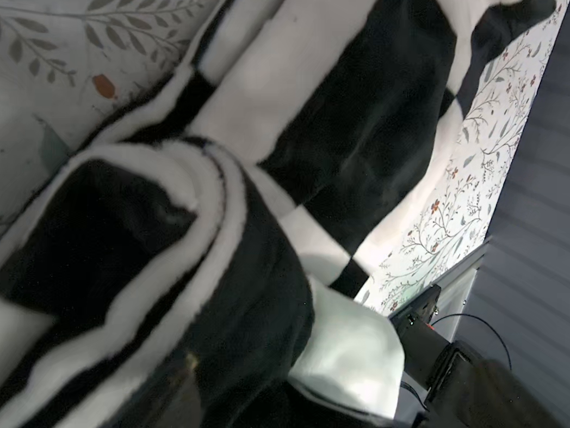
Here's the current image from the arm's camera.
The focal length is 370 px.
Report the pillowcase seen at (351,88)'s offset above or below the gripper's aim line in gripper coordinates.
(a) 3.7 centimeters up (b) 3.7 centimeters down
a
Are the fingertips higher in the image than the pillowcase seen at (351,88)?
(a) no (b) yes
a
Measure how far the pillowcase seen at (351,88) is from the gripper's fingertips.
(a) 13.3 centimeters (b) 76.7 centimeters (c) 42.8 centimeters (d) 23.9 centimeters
a
